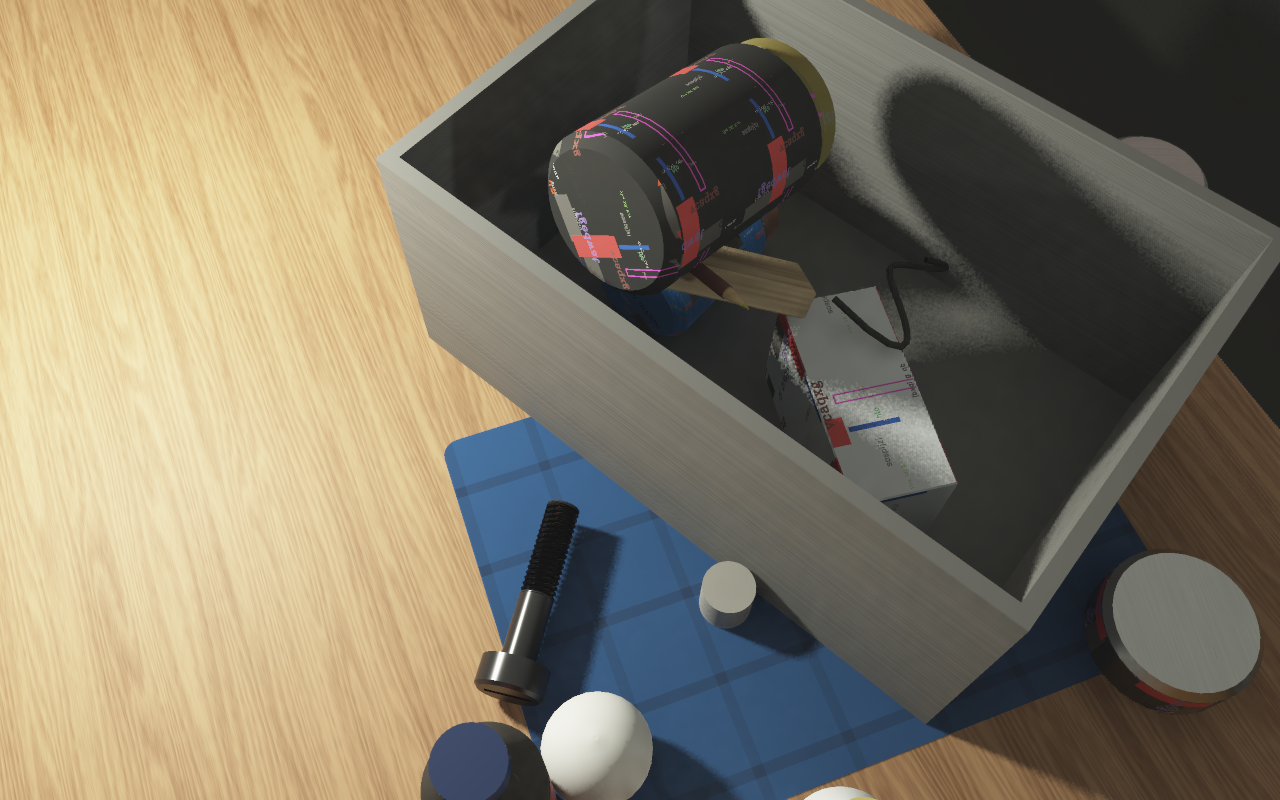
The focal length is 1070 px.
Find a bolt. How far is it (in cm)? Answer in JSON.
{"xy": [530, 616], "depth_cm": 57.6}
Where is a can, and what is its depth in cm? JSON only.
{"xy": [1173, 632], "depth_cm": 57.0}
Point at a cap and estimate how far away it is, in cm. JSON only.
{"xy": [727, 594], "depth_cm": 58.4}
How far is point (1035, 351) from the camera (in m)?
0.692
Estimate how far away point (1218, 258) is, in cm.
55.8
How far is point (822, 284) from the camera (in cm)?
71.5
